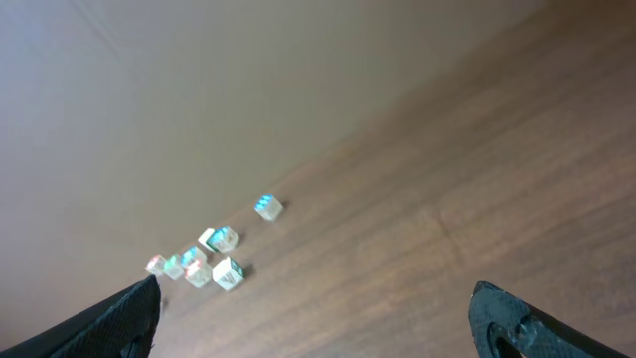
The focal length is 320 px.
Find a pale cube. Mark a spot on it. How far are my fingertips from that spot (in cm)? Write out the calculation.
Where the fingertips would meet: pixel (314, 296), depth ~ 9.5 cm
Pale cube: pixel (229, 276), depth ~ 44.6 cm
Forward = object depth - fingertip depth = 44.6 - 9.5 = 35.1 cm
Right of the fingertips ~ -11.9 cm
Down from the fingertips ~ 10.3 cm
Straight-line distance = sqrt(forward**2 + right**2 + down**2) = sqrt(35.1**2 + (-11.9)**2 + 10.3**2) = 38.5 cm
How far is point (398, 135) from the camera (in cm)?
49.3
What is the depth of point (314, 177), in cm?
56.2
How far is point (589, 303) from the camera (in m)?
0.197
